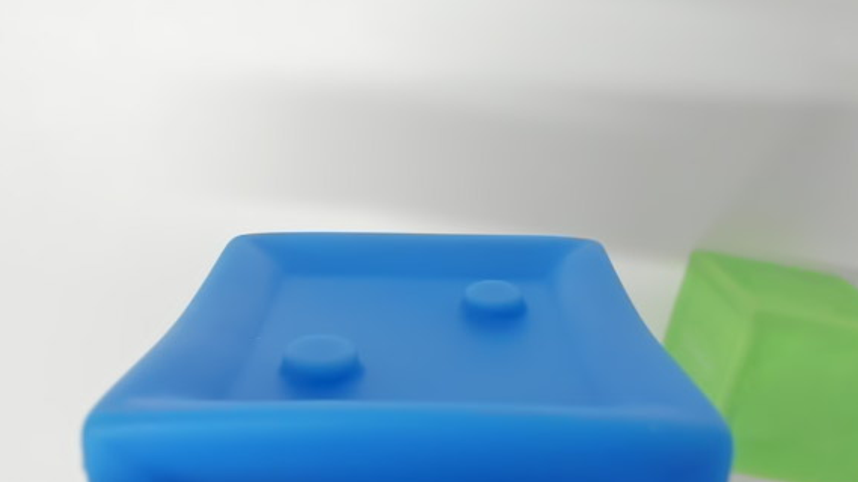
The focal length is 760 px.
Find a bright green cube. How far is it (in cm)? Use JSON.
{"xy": [790, 350], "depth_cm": 22.3}
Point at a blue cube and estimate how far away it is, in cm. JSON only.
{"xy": [324, 469], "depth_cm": 6.9}
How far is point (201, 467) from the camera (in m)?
0.069
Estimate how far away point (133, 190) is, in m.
0.261
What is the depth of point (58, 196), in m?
0.262
